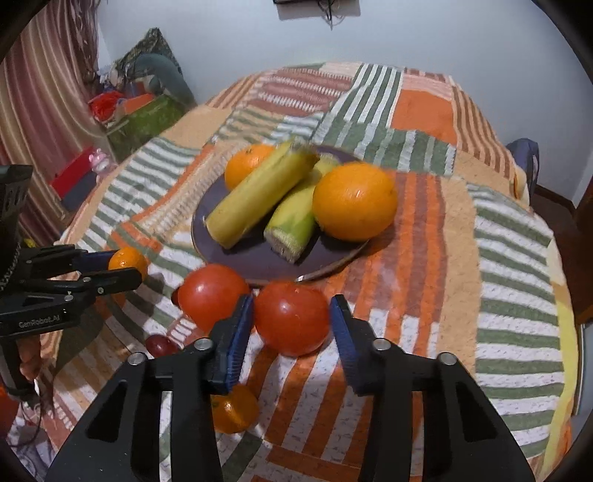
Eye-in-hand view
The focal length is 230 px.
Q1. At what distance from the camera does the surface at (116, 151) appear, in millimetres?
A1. 1176 millimetres

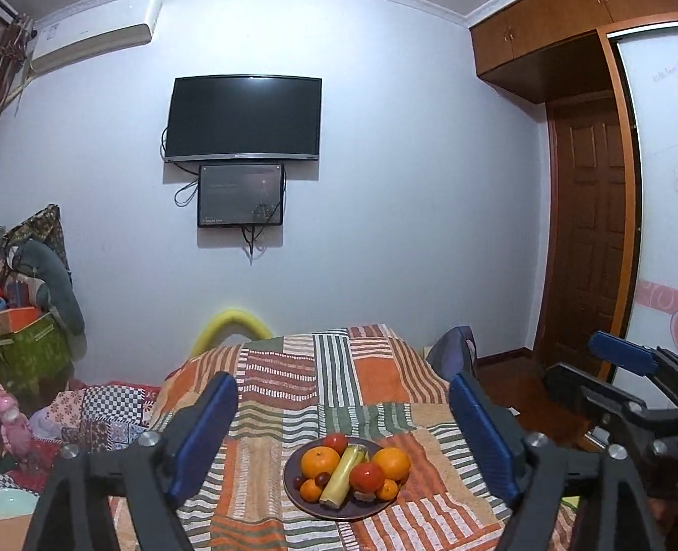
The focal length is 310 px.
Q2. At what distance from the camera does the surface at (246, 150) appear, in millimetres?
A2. 1280 millimetres

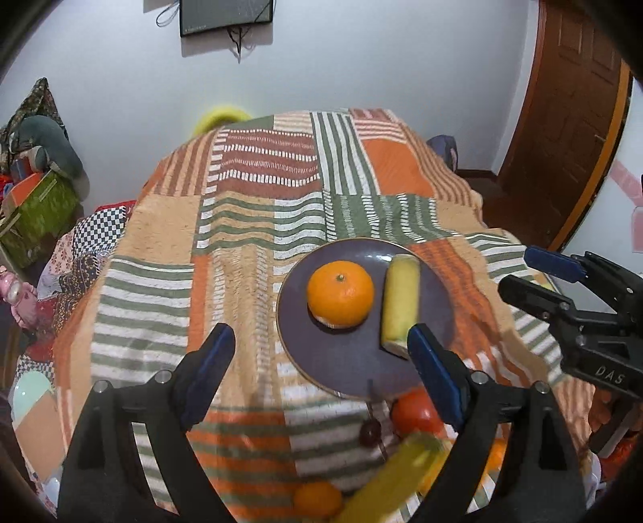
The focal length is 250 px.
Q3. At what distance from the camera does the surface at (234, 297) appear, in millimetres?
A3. 258 millimetres

